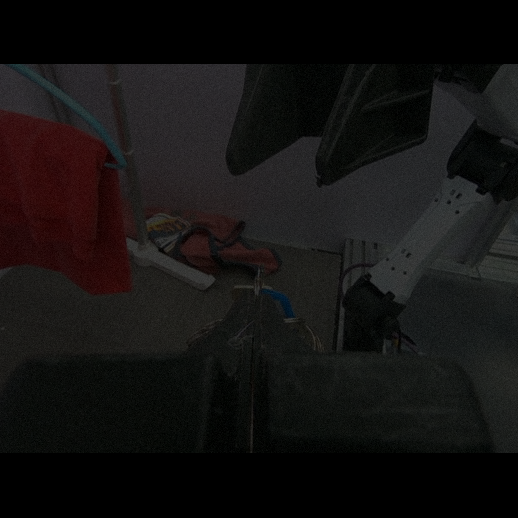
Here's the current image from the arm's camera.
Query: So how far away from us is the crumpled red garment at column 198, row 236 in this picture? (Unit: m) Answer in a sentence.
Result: Relative to the camera, the crumpled red garment at column 198, row 236 sits at a depth of 0.743 m.
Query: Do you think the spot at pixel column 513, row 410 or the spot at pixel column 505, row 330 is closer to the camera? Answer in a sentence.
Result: Between the spot at pixel column 513, row 410 and the spot at pixel column 505, row 330, the one more in the foreground is the spot at pixel column 513, row 410.
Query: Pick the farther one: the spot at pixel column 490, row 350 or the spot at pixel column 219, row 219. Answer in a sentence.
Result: Comparing the spot at pixel column 490, row 350 with the spot at pixel column 219, row 219, the object at greater depth is the spot at pixel column 219, row 219.
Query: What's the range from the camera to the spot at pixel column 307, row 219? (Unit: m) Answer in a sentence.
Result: The distance from the camera to the spot at pixel column 307, row 219 is 0.842 m.
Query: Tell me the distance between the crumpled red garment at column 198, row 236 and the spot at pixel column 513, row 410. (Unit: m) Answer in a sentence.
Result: As the crow flies, the crumpled red garment at column 198, row 236 to the spot at pixel column 513, row 410 is 0.650 m.
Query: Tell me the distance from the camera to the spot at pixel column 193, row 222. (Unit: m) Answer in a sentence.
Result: The image puts the spot at pixel column 193, row 222 at a depth of 0.817 m.
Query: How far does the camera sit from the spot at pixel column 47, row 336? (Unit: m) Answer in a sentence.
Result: The distance from the camera to the spot at pixel column 47, row 336 is 0.599 m.
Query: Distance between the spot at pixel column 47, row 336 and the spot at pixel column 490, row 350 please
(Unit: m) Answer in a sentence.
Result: The spot at pixel column 47, row 336 and the spot at pixel column 490, row 350 sit about 0.812 m from each other.
